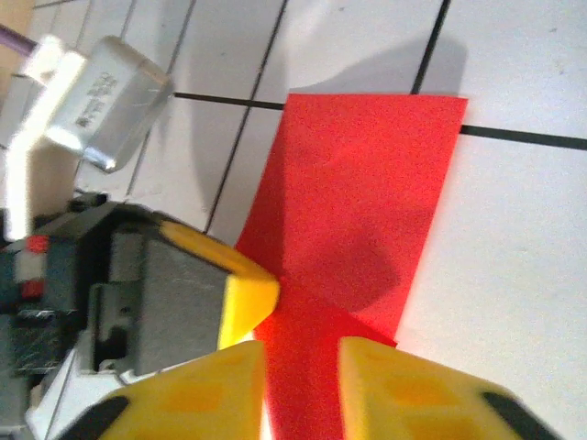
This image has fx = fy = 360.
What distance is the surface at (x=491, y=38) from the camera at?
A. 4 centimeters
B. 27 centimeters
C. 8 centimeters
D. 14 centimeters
D
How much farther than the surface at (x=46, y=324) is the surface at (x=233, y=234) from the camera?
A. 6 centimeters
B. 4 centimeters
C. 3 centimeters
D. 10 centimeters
D
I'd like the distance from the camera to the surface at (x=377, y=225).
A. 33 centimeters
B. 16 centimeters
B
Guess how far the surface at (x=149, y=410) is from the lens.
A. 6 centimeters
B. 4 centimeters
A
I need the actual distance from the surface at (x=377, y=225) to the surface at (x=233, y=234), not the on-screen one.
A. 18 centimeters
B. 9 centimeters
B
